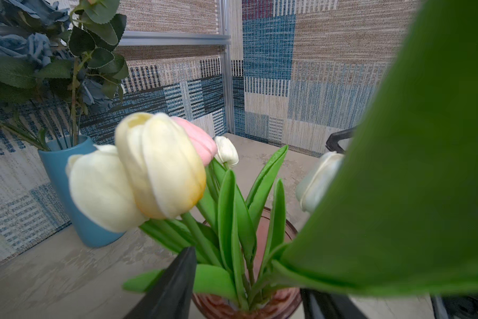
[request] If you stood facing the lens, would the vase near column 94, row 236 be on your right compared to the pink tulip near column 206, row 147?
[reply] Yes
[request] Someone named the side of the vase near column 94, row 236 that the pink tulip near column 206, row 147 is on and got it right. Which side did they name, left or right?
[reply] Right
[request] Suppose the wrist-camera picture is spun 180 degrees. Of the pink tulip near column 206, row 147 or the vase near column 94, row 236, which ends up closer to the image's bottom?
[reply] The pink tulip
